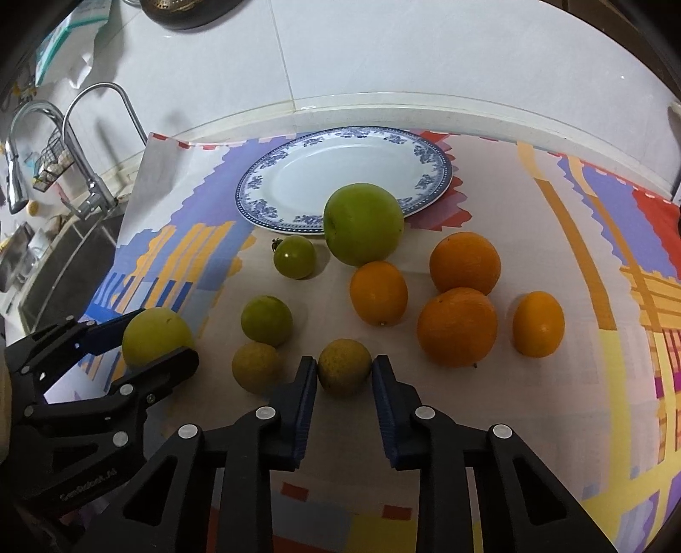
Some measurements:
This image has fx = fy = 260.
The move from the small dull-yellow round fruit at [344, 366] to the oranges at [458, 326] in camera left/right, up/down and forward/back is 5.0 cm to the right, 1.9 cm up and 0.8 cm back.
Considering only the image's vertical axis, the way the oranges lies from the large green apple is down.
